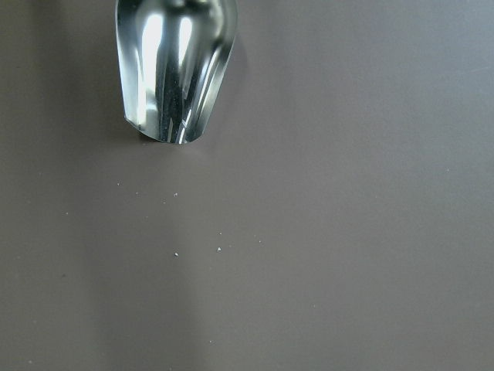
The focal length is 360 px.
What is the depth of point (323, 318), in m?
0.332
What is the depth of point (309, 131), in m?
0.324
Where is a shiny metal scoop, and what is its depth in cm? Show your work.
Pixel: (175, 42)
Edges: (120, 71), (224, 71)
Span in pixels = 224 - 120 = 104 px
Real span ≈ 8.5 cm
Distance from the camera = focal length · real span / span in pixels = 360 · 8.5 / 104 = 29.4 cm
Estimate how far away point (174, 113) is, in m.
0.305
